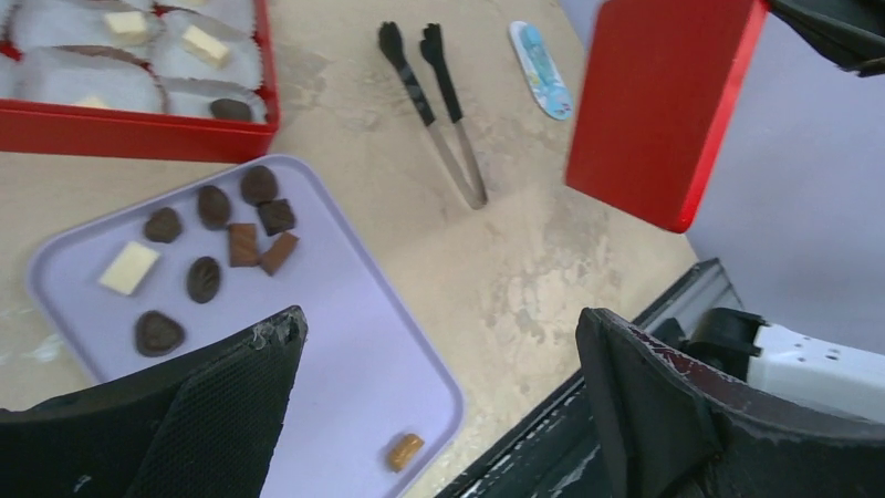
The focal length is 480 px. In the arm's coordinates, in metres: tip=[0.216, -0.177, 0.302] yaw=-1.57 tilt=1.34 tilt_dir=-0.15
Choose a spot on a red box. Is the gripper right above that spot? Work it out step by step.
Red box: pixel (43, 127)
Spot straight below the gripper: (263, 408)
Gap right in the picture ≈ -0.181 m
Gap up in the picture ≈ 0.162 m
Picture right, in the arm's axes = (cos(yaw), sin(yaw)) = (cos(-1.57), sin(-1.57)) = (0.001, -1.000)
Picture up, in the arm's axes = (-sin(yaw), cos(yaw)) = (1.000, 0.001)
Move = gap right × picture right + gap up × picture up = -0.181 × (0.001, -1.000) + 0.162 × (1.000, 0.001) = (0.162, 0.181) m
Goal = tip + move = (0.216, -0.177) + (0.162, 0.181) = (0.378, 0.004) m
Length of the move = √(0.162² + 0.181²) = 0.243 m
Lined up (within 0.02 m)? 0.243 ≥ 0.02, so no
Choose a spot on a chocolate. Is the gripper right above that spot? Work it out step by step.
Chocolate: pixel (204, 279)
Spot straight below the gripper: (263, 408)
Gap right in the picture ≈ -0.063 m
Gap up in the picture ≈ 0.087 m
Picture right, in the arm's axes = (cos(yaw), sin(yaw)) = (cos(-1.57), sin(-1.57)) = (0.001, -1.000)
Picture up, in the arm's axes = (-sin(yaw), cos(yaw)) = (1.000, 0.001)
Move = gap right × picture right + gap up × picture up = -0.063 × (0.001, -1.000) + 0.087 × (1.000, 0.001) = (0.087, 0.063) m
Goal = tip + move = (0.216, -0.177) + (0.087, 0.063) = (0.303, -0.114) m
Length of the move = √(0.087² + 0.063²) = 0.107 m
Lined up (within 0.02 m)? 0.107 ≥ 0.02, so no
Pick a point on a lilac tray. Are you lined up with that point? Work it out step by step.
Lilac tray: pixel (376, 390)
Spot straight below the gripper: (263, 408)
Gap right in the picture ≈ 0.091 m
Gap up in the picture ≈ 0.022 m
Picture right, in the arm's axes = (cos(yaw), sin(yaw)) = (cos(-1.57), sin(-1.57)) = (0.001, -1.000)
Picture up, in the arm's axes = (-sin(yaw), cos(yaw)) = (1.000, 0.001)
Move = gap right × picture right + gap up × picture up = 0.091 × (0.001, -1.000) + 0.022 × (1.000, 0.001) = (0.022, -0.091) m
Goal = tip + move = (0.216, -0.177) + (0.022, -0.091) = (0.238, -0.268) m
Length of the move = √(0.022² + (-0.091)²) = 0.094 m
Lined up (within 0.02 m)? 0.094 ≥ 0.02, so no
